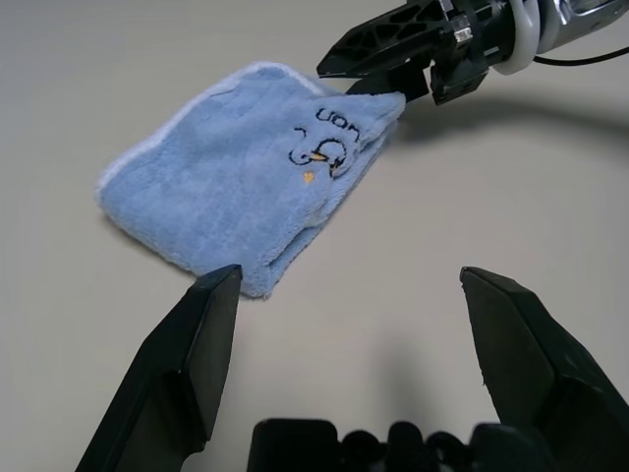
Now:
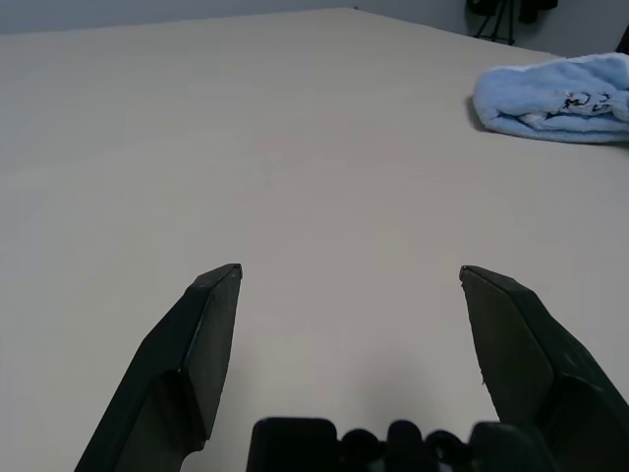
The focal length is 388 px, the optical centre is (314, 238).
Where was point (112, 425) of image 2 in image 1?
on the gripper
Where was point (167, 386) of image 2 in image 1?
on the gripper
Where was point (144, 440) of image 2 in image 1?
on the gripper
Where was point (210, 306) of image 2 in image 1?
on the gripper
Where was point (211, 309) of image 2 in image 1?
on the gripper
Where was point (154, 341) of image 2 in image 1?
on the gripper
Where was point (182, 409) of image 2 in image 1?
on the gripper
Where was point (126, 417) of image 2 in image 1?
on the gripper
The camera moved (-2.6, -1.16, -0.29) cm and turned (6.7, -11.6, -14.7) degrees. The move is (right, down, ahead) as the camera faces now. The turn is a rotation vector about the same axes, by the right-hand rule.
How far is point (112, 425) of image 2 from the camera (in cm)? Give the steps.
Same point in image 1: it moves with the camera, so can't triangulate
Estimated depth: about 6.2 cm
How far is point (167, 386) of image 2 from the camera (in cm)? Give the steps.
Same point in image 1: it moves with the camera, so can't triangulate
Estimated depth: about 7.4 cm
